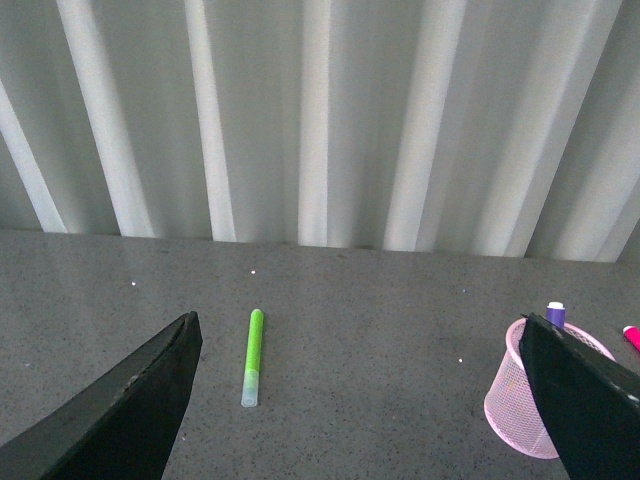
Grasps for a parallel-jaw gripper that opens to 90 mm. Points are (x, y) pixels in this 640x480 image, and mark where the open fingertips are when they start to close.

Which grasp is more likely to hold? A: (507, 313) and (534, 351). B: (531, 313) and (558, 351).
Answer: B

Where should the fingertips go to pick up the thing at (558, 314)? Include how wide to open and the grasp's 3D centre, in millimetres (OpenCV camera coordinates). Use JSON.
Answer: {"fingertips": [[530, 331], [564, 331]], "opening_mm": 34, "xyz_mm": [218, 82, 381]}

